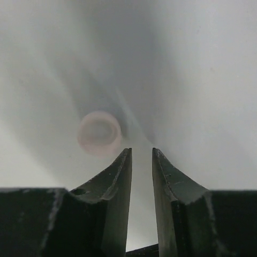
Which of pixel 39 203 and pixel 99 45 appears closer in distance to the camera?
pixel 39 203

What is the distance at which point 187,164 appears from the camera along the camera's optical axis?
0.158m

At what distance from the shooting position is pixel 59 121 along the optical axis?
0.555 ft

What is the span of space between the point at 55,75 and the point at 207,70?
0.104 metres

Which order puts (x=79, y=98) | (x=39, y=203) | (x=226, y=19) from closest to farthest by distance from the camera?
(x=39, y=203)
(x=226, y=19)
(x=79, y=98)

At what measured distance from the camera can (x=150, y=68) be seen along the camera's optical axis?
134 millimetres

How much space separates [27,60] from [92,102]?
55mm

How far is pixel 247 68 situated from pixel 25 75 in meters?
0.152

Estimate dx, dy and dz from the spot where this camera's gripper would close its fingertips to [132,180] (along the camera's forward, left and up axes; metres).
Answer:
(0.028, 0.005, -0.026)

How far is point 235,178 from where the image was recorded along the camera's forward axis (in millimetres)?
153

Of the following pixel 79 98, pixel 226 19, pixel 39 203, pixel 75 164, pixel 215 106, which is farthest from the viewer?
pixel 75 164

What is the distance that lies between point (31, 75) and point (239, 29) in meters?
0.141

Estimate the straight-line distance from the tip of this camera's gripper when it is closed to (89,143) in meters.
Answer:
0.046

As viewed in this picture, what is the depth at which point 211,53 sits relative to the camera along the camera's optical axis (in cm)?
12.2

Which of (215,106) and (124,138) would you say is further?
(124,138)

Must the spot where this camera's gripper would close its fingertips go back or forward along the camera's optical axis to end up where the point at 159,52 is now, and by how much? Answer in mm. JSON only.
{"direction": "back", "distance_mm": 21}

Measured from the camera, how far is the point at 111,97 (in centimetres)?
14.9

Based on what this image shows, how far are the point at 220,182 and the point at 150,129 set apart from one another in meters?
0.070

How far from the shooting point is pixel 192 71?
12.9cm

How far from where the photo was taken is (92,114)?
159mm

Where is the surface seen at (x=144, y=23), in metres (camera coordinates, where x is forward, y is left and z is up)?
(0.124, -0.009, 0.062)

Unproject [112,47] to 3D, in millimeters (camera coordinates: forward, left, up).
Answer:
(134, 10, 52)

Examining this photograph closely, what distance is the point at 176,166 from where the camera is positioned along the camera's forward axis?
0.161 metres

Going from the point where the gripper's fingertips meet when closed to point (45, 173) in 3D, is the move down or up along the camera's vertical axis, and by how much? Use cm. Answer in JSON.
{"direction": "down", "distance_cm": 2.4}

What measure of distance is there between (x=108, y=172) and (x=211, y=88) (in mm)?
83

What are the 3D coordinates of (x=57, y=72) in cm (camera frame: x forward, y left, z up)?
(15.2, 5.0, 3.9)

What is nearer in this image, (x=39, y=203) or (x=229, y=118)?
(x=39, y=203)
